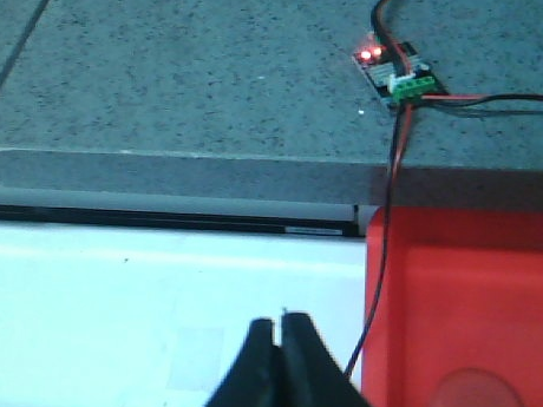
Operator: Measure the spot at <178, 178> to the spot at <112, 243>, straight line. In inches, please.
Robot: That's roughly 4.0 inches.
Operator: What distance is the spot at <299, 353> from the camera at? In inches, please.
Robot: Estimated at 3.7 inches.
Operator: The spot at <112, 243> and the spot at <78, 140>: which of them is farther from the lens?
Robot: The spot at <112, 243> is the more distant one.
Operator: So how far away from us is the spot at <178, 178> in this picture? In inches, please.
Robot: Around 13.2 inches.
